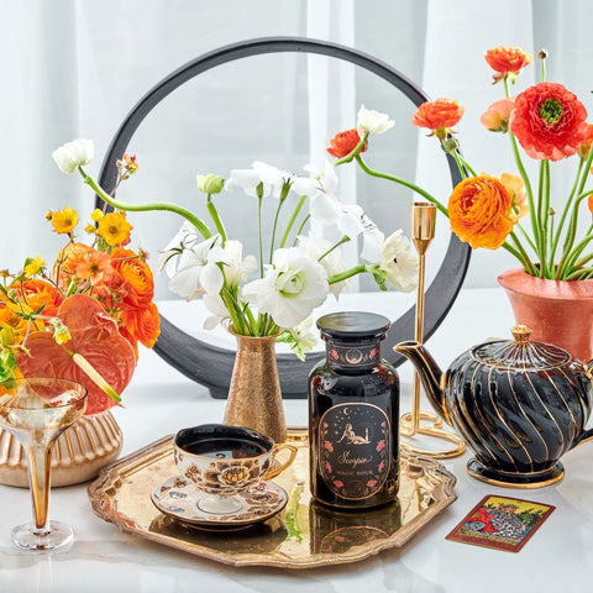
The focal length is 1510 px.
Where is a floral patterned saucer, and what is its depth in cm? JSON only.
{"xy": [242, 518], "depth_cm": 152.8}
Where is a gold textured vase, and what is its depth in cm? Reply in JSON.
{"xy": [256, 388], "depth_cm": 170.5}
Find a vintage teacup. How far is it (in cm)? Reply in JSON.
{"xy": [226, 462], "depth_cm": 151.0}
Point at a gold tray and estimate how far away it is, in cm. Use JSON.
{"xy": [281, 530], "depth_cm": 154.0}
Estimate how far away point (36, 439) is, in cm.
149.5
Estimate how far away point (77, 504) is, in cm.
161.1
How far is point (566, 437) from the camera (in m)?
1.621
